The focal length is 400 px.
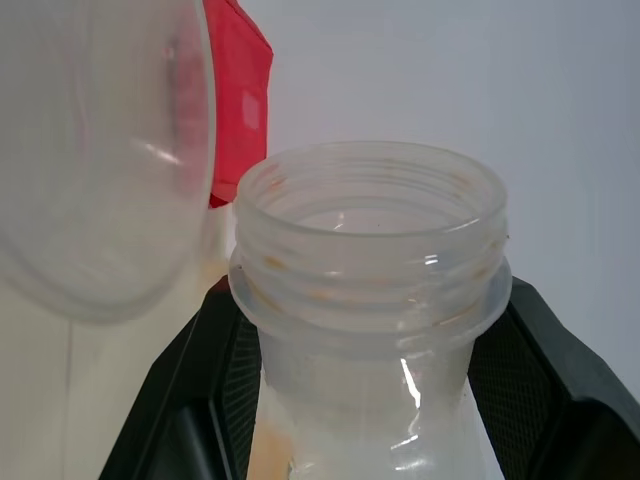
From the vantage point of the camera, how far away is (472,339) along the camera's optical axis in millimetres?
69

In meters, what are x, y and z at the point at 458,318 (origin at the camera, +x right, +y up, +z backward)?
(0.025, -0.014, -0.068)

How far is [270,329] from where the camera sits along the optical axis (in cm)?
6.7

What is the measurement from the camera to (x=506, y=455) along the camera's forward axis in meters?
0.068

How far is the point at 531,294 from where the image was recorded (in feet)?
0.231

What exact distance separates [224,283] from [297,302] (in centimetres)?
1.9

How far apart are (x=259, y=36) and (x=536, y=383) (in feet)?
1.640

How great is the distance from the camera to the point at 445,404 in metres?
0.082

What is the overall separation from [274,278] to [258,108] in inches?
17.37

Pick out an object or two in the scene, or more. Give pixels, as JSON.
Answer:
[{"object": "larger clear flask", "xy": [370, 260]}]

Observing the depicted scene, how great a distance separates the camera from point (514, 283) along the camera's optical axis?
0.239ft

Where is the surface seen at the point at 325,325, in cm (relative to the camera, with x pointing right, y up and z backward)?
(0.2, -1.4, -6.3)

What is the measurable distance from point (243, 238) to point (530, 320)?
52 millimetres

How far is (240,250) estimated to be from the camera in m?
0.072

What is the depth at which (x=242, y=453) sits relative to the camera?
0.227ft
